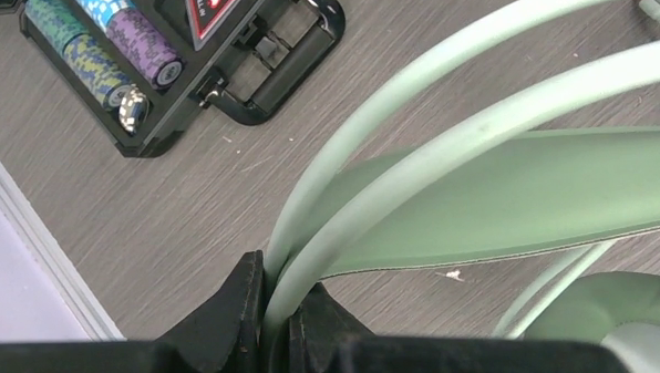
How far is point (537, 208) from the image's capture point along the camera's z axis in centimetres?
11.0

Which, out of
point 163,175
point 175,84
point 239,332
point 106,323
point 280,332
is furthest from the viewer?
point 106,323

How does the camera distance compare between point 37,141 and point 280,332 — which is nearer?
point 280,332

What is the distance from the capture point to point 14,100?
0.542 meters

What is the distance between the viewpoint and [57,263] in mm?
540

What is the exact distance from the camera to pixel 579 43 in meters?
0.392

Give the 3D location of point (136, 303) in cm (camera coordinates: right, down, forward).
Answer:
(-21.3, 12.9, 50.4)

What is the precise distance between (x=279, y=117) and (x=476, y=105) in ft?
0.572

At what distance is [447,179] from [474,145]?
0.091 feet

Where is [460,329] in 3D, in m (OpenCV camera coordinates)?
(0.111, 0.123, 0.419)

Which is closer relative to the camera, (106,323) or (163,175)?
(163,175)

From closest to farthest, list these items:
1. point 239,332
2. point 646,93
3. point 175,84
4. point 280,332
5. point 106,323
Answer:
point 239,332 < point 280,332 < point 646,93 < point 175,84 < point 106,323

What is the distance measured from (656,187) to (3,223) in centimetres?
70.4

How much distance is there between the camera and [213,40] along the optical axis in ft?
1.363

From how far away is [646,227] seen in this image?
0.355ft

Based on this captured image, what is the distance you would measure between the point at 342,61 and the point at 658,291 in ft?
1.003

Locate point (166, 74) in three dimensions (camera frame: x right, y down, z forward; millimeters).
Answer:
(-149, -102, 426)

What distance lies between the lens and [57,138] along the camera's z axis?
1.726 feet

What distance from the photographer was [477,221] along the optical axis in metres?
0.109

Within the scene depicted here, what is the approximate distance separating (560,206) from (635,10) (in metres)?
0.351

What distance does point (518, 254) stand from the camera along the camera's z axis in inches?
4.31

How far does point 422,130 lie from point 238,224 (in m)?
0.196

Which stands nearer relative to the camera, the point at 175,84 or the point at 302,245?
the point at 302,245
